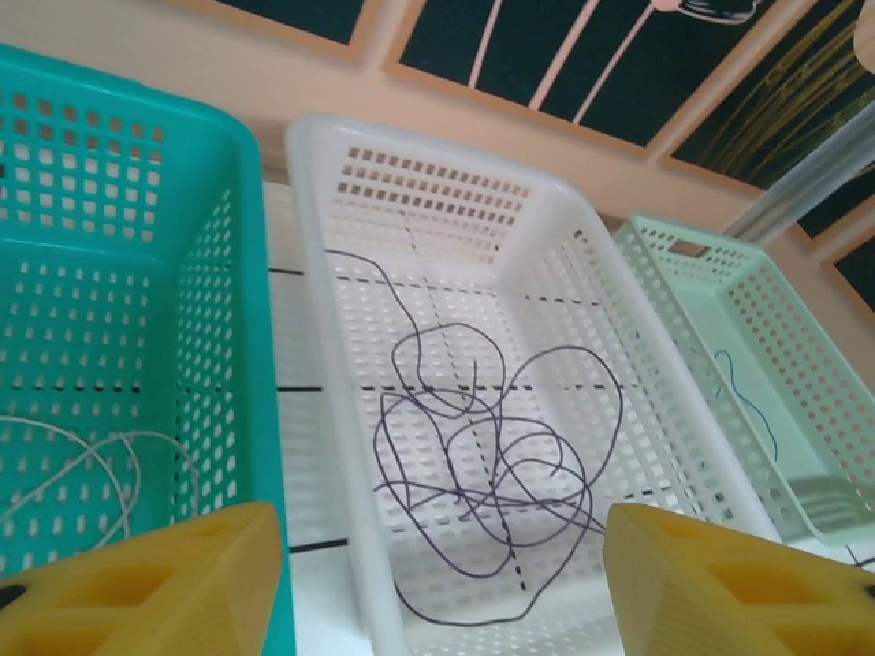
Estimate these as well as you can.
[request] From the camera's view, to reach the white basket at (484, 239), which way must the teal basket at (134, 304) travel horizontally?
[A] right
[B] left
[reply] A
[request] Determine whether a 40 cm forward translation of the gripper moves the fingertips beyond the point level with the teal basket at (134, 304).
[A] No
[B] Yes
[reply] B
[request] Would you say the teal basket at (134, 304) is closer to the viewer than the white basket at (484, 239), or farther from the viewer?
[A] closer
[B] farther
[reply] A
